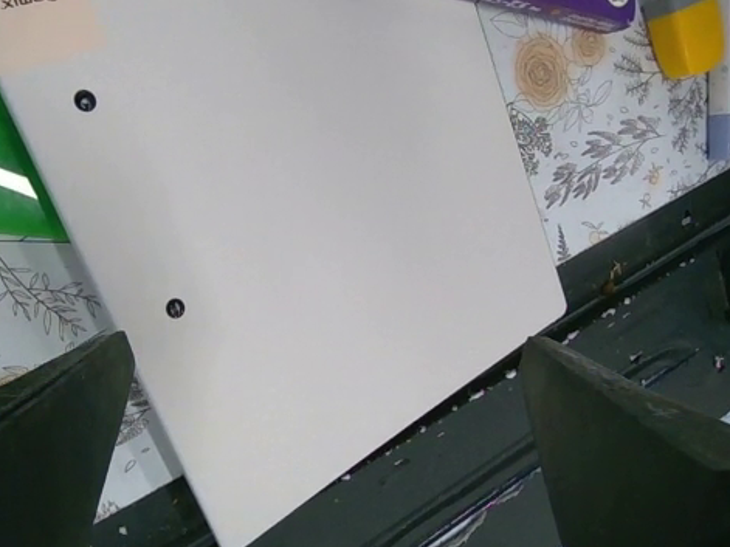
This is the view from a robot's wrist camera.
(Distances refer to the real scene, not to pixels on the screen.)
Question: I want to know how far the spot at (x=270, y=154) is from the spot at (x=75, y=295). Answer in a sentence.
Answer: As the crow flies, the spot at (x=270, y=154) to the spot at (x=75, y=295) is 0.101 meters.

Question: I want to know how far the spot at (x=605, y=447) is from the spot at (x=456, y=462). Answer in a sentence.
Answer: As the crow flies, the spot at (x=605, y=447) to the spot at (x=456, y=462) is 0.273 meters.

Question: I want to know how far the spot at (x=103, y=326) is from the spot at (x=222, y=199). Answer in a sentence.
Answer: As the crow flies, the spot at (x=103, y=326) to the spot at (x=222, y=199) is 0.073 meters.

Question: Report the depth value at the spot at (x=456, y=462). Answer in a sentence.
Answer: From the viewpoint of this photo, the spot at (x=456, y=462) is 0.368 meters away.

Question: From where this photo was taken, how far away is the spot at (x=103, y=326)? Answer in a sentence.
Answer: The distance from the camera to the spot at (x=103, y=326) is 0.273 meters.

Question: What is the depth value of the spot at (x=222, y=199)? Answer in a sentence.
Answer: The spot at (x=222, y=199) appears at a camera distance of 0.275 meters.

